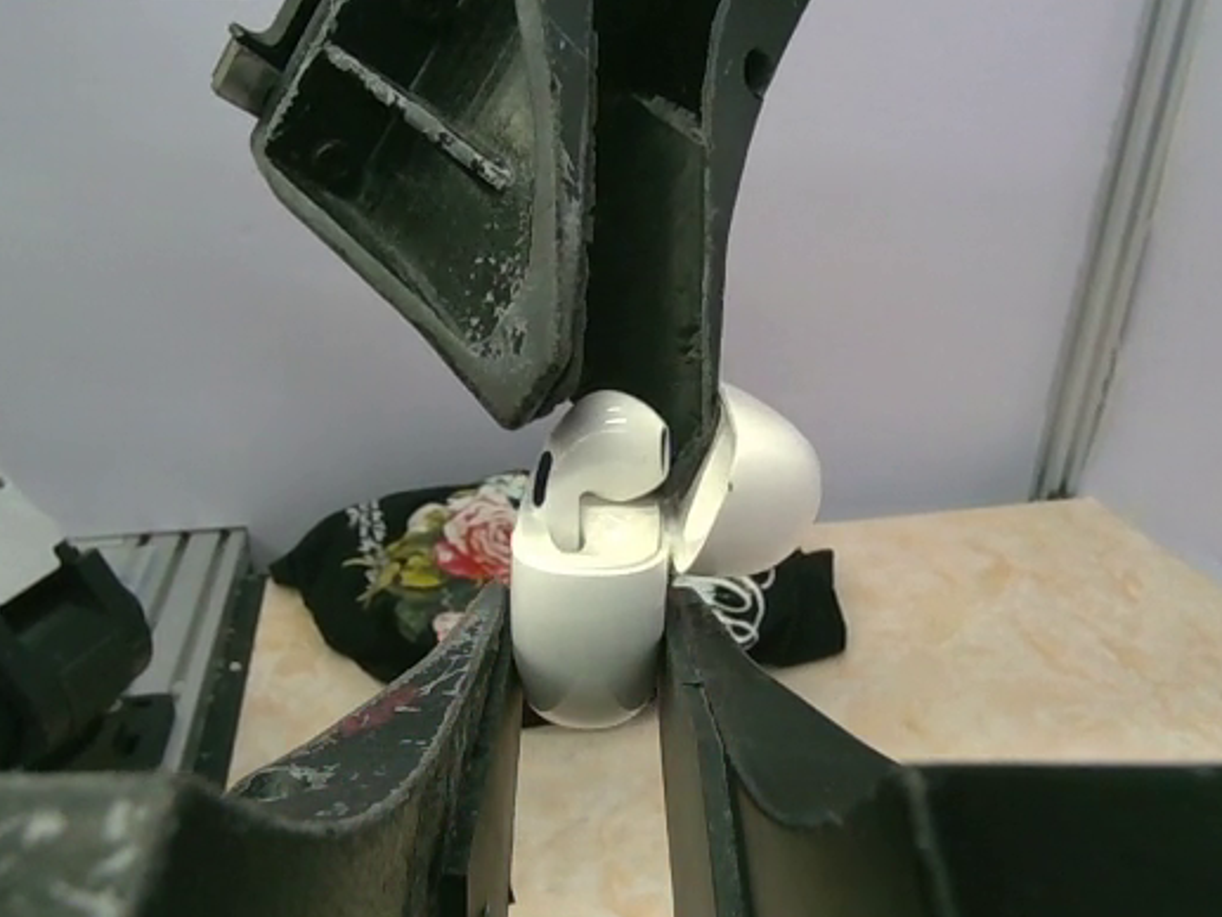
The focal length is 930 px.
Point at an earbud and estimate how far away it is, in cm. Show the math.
Position in the image: (608, 447)
Opposite edges: (538, 507), (655, 415)
Size in pixels = sqrt((655 - 538)^2 + (507 - 415)^2) = 149 px
True size ≈ 2.0 cm
Depth = focal length * true size / size in pixels = 930 * 2.0 / 149 = 12.5 cm
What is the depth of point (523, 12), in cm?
12.6
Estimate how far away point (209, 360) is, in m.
0.68
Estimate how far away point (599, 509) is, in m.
0.12
